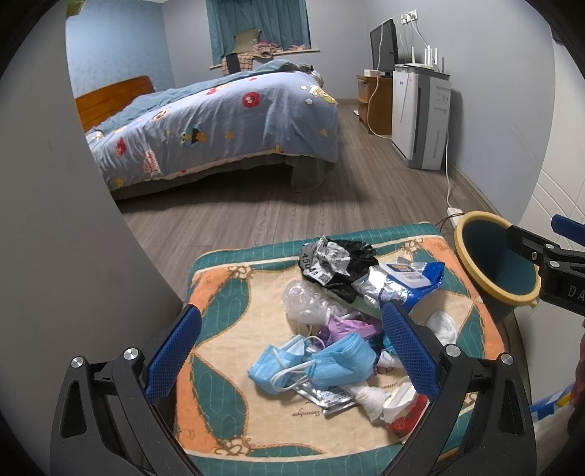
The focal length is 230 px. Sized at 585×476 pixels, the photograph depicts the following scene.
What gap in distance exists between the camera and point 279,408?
23.2cm

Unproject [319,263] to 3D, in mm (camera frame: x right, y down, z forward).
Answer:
(38, 31, 323)

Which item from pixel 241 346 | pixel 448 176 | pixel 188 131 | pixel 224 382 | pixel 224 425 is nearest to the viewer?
pixel 224 425

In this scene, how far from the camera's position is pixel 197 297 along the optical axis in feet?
1.189

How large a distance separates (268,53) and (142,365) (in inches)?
139.73

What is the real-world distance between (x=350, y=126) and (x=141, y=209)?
1.805 meters

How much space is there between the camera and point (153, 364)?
0.204 feet

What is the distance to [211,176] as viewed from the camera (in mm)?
1270

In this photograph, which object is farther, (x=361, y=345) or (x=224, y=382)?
(x=224, y=382)

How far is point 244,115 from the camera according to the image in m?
0.822

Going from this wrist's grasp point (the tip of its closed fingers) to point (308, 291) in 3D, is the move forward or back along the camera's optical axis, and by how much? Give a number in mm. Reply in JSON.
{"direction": "forward", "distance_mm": 172}

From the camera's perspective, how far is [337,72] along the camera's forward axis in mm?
2499

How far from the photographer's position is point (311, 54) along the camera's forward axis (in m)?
2.354

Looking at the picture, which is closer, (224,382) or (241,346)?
(224,382)

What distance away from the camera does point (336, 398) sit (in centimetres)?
22.3

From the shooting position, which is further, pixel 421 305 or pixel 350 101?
pixel 350 101

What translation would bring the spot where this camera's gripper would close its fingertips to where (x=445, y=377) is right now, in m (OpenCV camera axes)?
(0.051, 0.010, -0.079)

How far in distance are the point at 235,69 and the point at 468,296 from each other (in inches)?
139.84

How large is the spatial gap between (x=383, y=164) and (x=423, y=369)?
1322 millimetres

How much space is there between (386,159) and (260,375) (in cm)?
135.5

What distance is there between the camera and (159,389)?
60mm

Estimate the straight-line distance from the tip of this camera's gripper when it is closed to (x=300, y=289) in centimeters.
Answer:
17.5

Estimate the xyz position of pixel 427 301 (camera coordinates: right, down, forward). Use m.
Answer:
(0.217, 0.097, 0.309)

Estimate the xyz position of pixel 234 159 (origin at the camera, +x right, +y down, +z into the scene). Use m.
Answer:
(-0.265, -0.367, 0.942)

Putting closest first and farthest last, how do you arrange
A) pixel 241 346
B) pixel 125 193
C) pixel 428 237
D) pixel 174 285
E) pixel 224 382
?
1. pixel 224 382
2. pixel 241 346
3. pixel 428 237
4. pixel 174 285
5. pixel 125 193

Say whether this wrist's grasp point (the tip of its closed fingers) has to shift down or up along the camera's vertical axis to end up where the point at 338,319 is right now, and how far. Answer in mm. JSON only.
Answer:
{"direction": "down", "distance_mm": 63}

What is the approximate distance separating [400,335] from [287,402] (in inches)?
9.01
